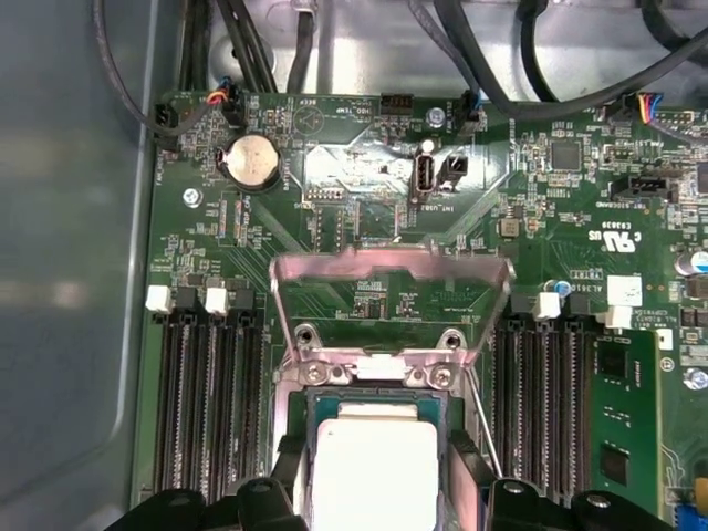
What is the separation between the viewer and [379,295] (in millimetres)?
167

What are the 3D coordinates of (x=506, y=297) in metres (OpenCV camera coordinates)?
(0.059, 0.010, 0.167)

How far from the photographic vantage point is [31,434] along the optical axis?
0.375 ft

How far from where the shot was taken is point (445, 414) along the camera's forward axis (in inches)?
6.23

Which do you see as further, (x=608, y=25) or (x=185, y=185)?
(x=608, y=25)

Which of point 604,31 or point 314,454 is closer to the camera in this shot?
point 314,454

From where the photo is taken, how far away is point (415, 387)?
0.523 feet

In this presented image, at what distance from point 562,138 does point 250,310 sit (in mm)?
138

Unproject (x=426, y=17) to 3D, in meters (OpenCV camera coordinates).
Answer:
(0.021, -0.070, 0.120)

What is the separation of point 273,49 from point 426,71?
0.225ft

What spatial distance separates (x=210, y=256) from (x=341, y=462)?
90 millimetres

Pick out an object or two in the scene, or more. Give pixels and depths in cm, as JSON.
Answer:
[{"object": "raised silvery metal cpu cover", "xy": [389, 267], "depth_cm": 16.7}, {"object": "green motherboard", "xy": [553, 211], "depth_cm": 17.0}]

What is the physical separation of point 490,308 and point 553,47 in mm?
121

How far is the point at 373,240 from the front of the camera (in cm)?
16.9

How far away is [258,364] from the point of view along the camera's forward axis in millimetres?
163

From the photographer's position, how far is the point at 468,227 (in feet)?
0.558

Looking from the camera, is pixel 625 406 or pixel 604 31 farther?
pixel 604 31

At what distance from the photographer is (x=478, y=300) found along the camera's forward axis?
167 millimetres
